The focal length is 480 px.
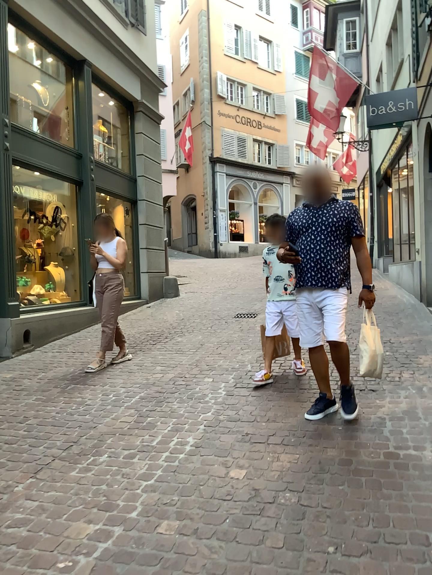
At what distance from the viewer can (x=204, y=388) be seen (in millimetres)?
4062

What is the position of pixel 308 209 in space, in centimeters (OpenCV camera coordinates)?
(65, -51, 335)

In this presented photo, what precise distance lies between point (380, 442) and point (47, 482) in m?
1.89

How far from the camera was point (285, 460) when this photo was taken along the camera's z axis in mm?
2662

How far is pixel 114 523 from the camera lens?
2.19m

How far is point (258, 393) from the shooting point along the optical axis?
3.84 m

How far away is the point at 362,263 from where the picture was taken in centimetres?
323

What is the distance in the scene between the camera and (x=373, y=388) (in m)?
3.76

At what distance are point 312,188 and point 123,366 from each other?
2.73m

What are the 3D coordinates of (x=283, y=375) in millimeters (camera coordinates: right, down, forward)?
(597, 821, 4184)

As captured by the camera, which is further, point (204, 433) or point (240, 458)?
point (204, 433)

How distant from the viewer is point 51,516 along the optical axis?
2.27 meters

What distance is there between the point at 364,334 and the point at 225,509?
143cm

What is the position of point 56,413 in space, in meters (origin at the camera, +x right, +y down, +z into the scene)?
(-1.21, 1.00, 3.64)

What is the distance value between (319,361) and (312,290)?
0.52m

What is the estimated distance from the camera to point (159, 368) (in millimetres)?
4785

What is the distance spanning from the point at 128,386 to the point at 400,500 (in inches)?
102

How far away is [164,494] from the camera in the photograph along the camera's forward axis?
2.40 m

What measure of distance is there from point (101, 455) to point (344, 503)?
143cm
